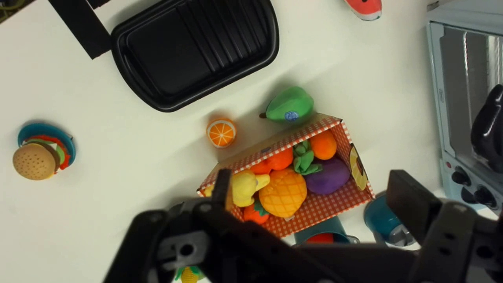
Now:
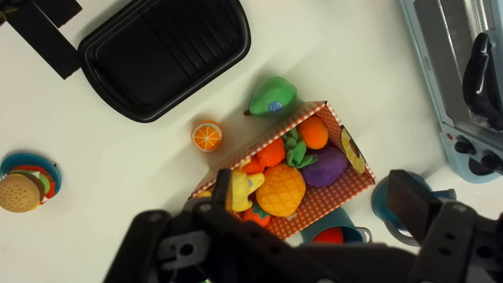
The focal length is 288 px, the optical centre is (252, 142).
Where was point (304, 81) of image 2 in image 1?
[322, 93]
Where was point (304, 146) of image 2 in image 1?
[312, 155]
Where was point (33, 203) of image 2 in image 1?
[49, 172]
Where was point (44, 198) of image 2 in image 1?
[58, 168]
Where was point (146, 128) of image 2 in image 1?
[164, 117]
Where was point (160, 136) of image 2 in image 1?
[176, 126]
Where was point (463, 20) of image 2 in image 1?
[483, 63]
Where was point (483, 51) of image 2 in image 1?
[497, 100]
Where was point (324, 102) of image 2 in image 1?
[339, 120]
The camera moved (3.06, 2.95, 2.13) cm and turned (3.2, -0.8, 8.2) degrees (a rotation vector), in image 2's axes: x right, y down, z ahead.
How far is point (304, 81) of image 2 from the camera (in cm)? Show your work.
Match in image 1: (322, 93)
Lens distortion: small
Without the rotation = (322, 93) rotated by (-3.2, 0.8, -8.2) degrees = (319, 100)
Parallax in y = 100 − 81 = 19 px
Pixels from centre = 100 − 142 = -42 px
Depth = (focal length × move down − pixels from centre × move ahead) / parallax = (288 × 2.95 − (-42) × 2.13) / 19 = (849.6 − (-89.46)) / 19 = 939.06 / 19 = 49.4 cm
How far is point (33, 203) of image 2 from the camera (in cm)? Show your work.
Match in image 1: (49, 172)
Lens distortion: small
Without the rotation = (49, 172) rotated by (-3.2, 0.8, -8.2) degrees = (60, 216)
Parallax in x = 60 − 33 = 27 px
Pixels from centre = 60 − 252 = -192 px
Depth = (focal length × move right − pixels from centre × move ahead) / parallax = (288 × 3.06 − (-192) × 2.13) / 27 = (881.28 − (-408.96)) / 27 = 1290.24 / 27 = 47.8 cm
